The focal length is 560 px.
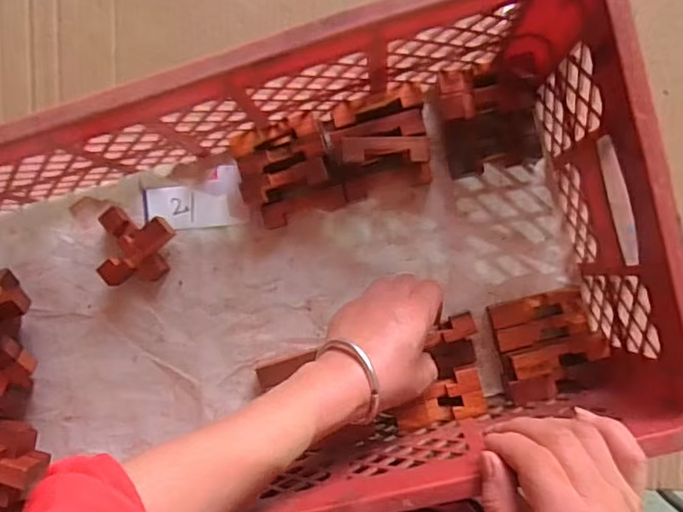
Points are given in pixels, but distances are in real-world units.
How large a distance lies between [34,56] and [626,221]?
1.881 feet

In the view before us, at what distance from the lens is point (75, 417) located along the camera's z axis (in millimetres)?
557

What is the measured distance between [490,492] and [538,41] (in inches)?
13.95

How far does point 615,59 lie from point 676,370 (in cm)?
20.5

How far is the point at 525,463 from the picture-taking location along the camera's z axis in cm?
32.8

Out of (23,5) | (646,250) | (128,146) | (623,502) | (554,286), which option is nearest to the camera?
(623,502)

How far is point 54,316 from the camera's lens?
0.56 metres

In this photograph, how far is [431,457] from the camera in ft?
1.36

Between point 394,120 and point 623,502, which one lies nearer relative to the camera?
point 623,502

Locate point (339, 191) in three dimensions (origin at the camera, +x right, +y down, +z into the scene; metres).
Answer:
(-0.003, -0.057, 0.522)

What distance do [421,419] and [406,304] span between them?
11.3cm

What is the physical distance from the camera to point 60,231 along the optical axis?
0.56 m

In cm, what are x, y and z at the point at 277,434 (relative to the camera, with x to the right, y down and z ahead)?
(-4.3, 12.0, 36.4)

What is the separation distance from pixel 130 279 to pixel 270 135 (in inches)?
7.75

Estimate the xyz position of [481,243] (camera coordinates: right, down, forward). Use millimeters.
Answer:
(130, -9, 533)

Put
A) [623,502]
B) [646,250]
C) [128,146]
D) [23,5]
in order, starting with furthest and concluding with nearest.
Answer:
[23,5] > [128,146] > [646,250] > [623,502]

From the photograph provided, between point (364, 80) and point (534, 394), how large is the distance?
0.30m

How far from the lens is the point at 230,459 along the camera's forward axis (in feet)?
1.13

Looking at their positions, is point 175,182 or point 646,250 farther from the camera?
point 175,182

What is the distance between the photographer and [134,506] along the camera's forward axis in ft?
0.98

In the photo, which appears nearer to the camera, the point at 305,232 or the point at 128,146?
the point at 128,146

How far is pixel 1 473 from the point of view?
50.4 cm

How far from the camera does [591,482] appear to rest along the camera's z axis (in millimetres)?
321
